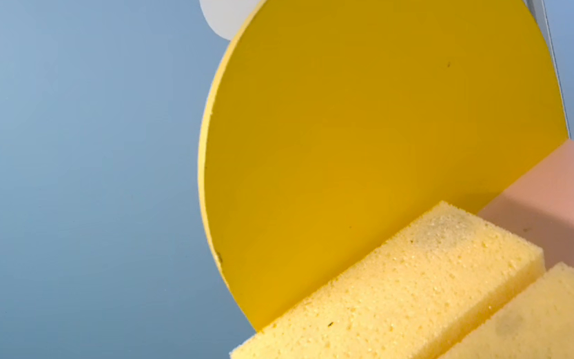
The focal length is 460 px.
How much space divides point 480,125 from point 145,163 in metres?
0.448

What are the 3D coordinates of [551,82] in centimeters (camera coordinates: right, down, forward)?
(14.1, -5.2, 22.9)

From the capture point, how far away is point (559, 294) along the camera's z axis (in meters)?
0.130

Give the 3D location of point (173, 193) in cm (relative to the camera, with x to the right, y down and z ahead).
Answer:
(-11.9, 1.8, 60.9)

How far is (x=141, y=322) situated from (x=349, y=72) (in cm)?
53.9

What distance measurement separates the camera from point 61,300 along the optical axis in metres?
0.638

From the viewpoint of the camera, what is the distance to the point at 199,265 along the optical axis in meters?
0.636

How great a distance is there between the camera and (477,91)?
217mm

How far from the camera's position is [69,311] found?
644 millimetres

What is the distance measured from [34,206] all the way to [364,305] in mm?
512

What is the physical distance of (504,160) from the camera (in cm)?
23.0

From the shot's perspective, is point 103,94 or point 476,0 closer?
point 476,0

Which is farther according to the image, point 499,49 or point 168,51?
point 168,51

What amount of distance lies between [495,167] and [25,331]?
60.2 cm

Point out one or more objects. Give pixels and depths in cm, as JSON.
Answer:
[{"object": "round-topped side panel", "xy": [380, 108], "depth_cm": 20.5}]

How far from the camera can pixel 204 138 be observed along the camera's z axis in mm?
192

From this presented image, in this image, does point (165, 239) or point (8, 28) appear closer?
point (8, 28)

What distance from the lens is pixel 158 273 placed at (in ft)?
2.089
